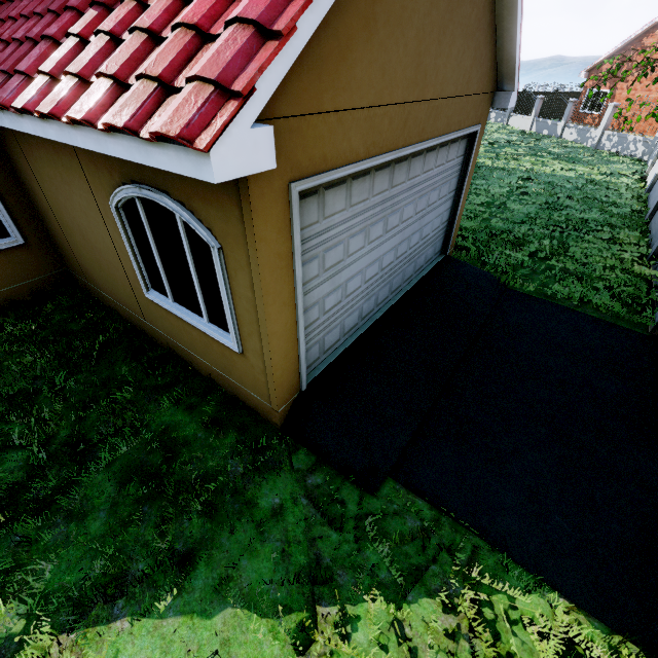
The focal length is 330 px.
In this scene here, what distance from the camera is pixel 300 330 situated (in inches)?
145

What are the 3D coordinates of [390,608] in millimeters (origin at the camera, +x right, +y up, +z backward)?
(540, -2466, -2906)

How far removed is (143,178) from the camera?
10.7 ft

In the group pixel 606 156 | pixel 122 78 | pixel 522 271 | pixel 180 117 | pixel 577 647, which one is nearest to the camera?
pixel 180 117

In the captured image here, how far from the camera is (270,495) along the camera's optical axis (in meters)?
3.62

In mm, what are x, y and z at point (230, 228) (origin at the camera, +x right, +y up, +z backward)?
(-836, 854, -2803)

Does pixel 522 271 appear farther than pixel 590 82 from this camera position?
No

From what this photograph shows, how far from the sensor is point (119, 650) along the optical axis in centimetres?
265

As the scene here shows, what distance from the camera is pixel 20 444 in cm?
407

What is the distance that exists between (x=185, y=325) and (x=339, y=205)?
8.51ft

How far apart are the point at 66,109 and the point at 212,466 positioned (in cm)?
363

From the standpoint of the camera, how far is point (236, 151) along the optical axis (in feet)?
6.20

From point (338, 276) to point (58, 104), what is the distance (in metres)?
2.95

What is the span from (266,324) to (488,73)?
18.7ft

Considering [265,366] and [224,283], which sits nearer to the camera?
[224,283]

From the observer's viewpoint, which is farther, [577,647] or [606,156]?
[606,156]

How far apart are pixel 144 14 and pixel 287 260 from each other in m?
2.03

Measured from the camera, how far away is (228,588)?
2.95m

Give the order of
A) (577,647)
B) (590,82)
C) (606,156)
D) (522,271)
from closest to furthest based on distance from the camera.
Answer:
(577,647), (522,271), (606,156), (590,82)

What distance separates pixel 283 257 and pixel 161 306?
2565 millimetres

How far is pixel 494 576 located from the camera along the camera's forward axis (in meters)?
3.12

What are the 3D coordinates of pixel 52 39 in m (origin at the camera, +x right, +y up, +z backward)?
(-2.63, 2.76, -3.14)

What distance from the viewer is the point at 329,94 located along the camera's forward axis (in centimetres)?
271
